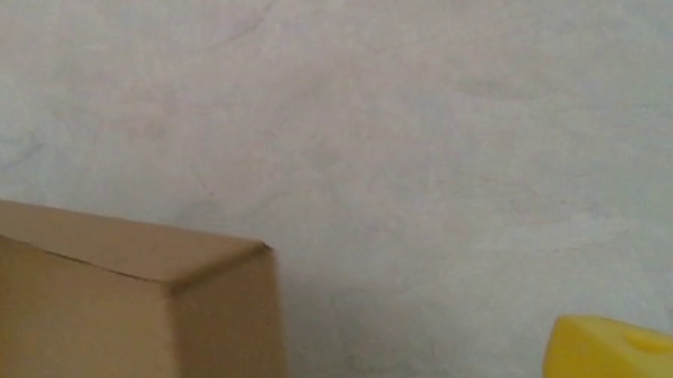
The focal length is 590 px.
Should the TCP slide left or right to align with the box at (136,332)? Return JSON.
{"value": "left"}

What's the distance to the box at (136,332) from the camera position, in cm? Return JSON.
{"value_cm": 18.6}

